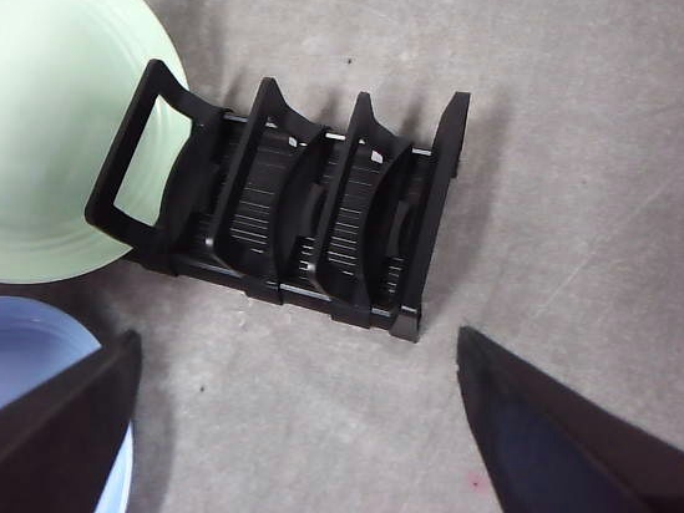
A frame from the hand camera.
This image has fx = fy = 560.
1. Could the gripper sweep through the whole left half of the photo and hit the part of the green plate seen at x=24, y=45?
Yes
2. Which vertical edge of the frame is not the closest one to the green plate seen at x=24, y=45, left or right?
Right
